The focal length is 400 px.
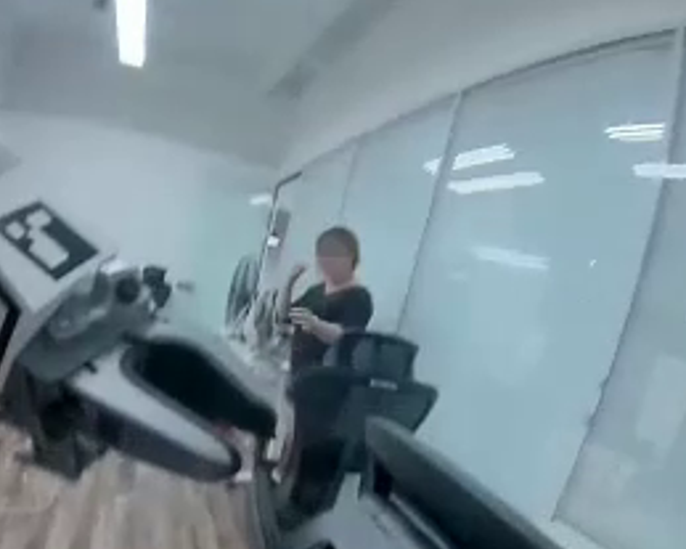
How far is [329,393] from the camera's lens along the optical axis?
1.339 metres

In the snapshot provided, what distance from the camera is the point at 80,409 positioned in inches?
6.93

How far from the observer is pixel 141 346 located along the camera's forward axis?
0.211m

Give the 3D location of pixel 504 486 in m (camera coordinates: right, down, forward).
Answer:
(0.593, 0.739, 1.224)

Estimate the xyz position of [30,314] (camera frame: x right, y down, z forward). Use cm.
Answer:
(-15.7, 0.9, 18.1)

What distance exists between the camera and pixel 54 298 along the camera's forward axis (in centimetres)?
19.2

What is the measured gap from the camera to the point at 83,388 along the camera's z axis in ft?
0.563

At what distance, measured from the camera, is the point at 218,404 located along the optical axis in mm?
213

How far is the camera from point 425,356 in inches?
72.53

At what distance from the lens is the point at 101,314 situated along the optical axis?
0.219 meters

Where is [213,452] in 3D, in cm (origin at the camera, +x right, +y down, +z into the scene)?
(-5.7, 7.1, 15.4)

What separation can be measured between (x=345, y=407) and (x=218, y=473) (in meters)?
1.244

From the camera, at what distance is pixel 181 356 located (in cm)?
22.1
